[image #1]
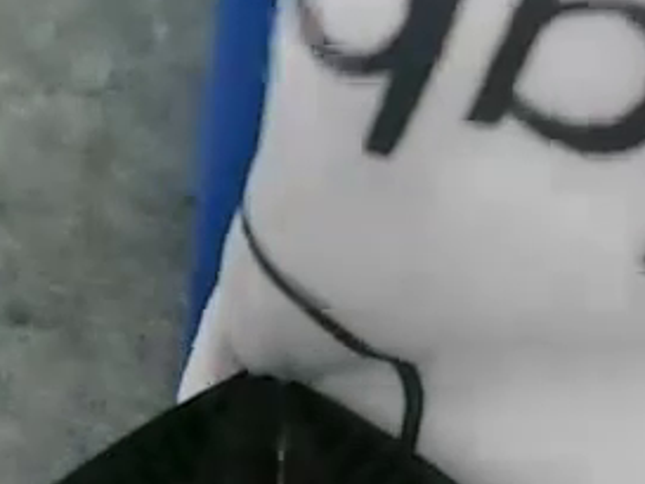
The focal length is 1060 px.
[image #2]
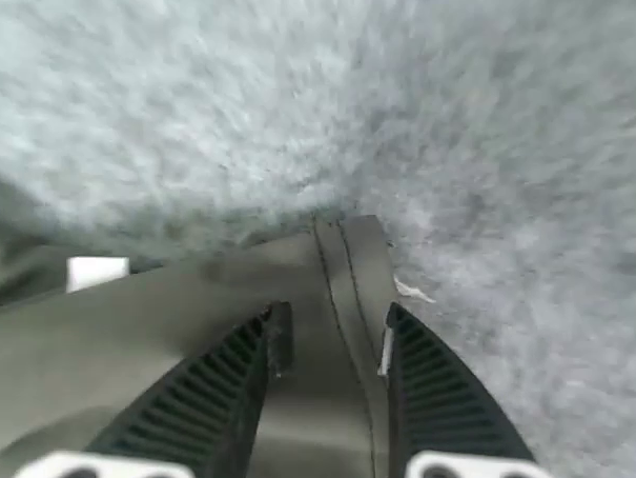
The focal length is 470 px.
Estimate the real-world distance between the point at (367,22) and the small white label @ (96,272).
10.3 cm
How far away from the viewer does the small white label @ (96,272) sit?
It's 14.2 cm away.
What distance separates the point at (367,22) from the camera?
It's about 11.5 cm away.
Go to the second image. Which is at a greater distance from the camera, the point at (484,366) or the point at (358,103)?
It's the point at (484,366).
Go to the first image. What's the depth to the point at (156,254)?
The camera is 12.8 cm from the point at (156,254).
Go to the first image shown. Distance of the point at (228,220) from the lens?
12.2 cm.
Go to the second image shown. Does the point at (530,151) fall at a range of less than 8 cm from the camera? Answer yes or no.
No
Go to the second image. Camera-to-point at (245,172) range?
The point at (245,172) sits about 13.3 cm away.
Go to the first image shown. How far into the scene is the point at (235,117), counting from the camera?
Estimated at 11.4 cm.
